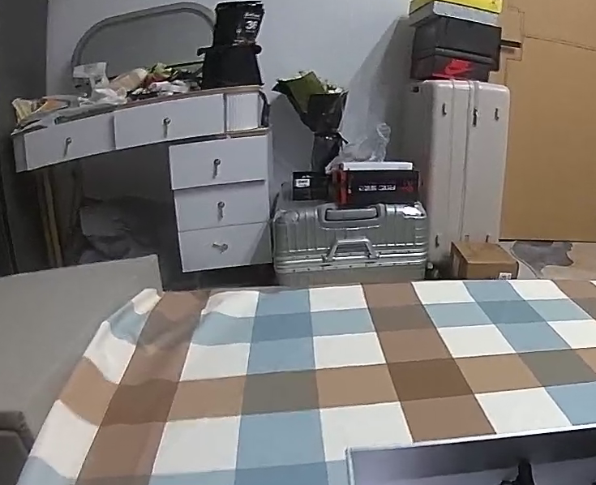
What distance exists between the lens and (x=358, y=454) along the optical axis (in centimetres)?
23.3

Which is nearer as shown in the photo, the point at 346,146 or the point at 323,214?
the point at 323,214

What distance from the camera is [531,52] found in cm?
202.2

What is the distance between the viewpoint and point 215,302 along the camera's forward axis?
0.58m

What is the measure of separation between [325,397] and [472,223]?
1.47 m

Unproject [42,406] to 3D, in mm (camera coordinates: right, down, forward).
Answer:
(-215, 113, 355)

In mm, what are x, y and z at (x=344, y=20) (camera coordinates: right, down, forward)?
(136, -958, 1995)

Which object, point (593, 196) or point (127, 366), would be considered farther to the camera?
point (593, 196)

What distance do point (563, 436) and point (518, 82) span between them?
7.190 feet

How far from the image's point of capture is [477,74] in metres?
1.69

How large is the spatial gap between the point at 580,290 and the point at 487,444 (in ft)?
1.45

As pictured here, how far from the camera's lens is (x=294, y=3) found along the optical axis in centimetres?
197.0

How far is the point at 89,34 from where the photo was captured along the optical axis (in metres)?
1.91

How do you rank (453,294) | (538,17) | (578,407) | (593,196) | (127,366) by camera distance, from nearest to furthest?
1. (578,407)
2. (127,366)
3. (453,294)
4. (538,17)
5. (593,196)

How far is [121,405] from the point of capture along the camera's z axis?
1.333 ft

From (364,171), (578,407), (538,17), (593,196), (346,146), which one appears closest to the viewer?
(578,407)

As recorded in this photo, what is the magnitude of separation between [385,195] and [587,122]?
1.33m

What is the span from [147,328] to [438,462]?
1.232 ft

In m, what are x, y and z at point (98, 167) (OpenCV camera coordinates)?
(-0.886, -0.370, 2.080)

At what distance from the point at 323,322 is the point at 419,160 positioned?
4.532 feet

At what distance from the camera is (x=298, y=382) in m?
0.42

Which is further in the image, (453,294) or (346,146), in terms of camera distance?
(346,146)

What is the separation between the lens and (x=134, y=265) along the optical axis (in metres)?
0.64
